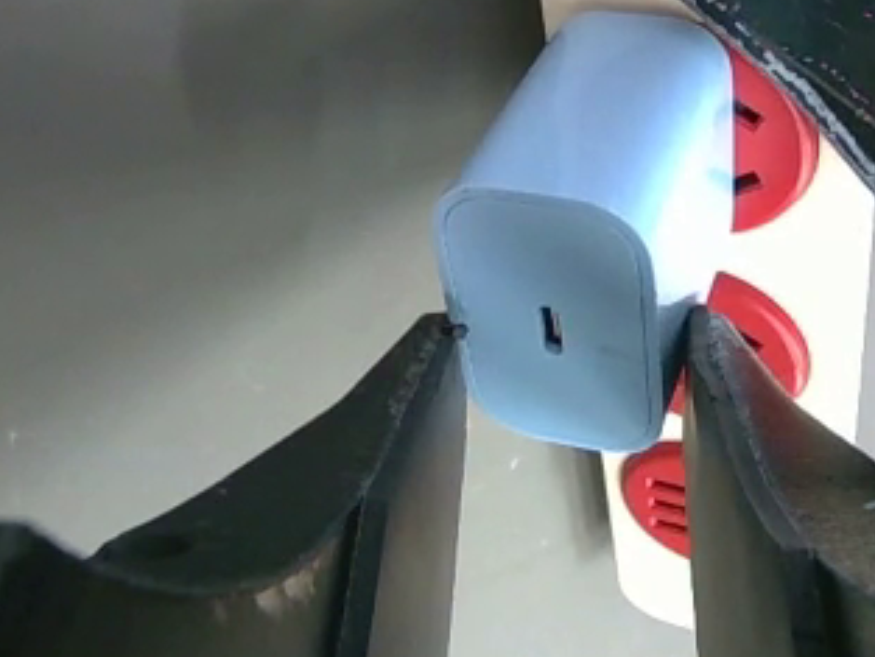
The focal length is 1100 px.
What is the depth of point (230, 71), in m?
0.135
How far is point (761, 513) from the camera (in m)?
0.081
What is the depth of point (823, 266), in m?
0.173
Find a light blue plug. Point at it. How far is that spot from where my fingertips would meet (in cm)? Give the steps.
Where the fingertips would meet: pixel (572, 344), depth ≈ 14.9 cm
Light blue plug: pixel (585, 222), depth ≈ 12.3 cm
Forward = object depth - fingertip depth = 12.3 - 14.9 = -2.6 cm
Right of the fingertips ≈ 0.1 cm
Down from the fingertips ≈ -1.7 cm
Straight-line distance = sqrt(forward^2 + right^2 + down^2) = sqrt((-2.6)^2 + 0.1^2 + (-1.7)^2) = 3.1 cm
